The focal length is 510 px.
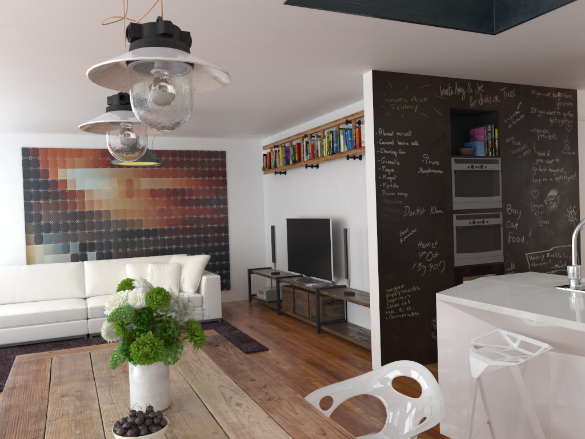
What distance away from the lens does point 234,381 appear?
1948mm

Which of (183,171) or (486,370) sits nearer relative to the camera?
(486,370)

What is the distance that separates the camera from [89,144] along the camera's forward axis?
699 centimetres

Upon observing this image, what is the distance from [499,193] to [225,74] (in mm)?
3986

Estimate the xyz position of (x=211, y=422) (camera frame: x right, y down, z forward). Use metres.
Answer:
(-0.25, 0.63, 1.56)

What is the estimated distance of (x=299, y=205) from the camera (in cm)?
682

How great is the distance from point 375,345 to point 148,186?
14.4ft

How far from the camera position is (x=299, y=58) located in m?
3.76

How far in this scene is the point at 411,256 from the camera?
14.2 ft

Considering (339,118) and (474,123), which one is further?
(339,118)

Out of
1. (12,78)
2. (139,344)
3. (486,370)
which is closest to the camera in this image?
(139,344)

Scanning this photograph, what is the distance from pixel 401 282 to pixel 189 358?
2448 millimetres

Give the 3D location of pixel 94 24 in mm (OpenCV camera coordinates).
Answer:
(-1158, -1141, 2964)

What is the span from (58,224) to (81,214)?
0.32 m

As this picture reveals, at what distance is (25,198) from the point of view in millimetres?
6657

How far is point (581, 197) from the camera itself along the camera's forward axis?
5.33m

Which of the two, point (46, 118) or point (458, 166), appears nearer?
point (458, 166)

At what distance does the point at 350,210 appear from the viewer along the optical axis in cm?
561

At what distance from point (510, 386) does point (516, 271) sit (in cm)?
252

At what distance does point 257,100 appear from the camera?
514 cm

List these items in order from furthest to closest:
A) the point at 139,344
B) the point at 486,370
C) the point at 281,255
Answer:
1. the point at 281,255
2. the point at 486,370
3. the point at 139,344

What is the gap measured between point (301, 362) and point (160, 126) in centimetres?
363

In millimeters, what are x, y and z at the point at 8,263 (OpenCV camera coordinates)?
(-3697, 576, 6590)
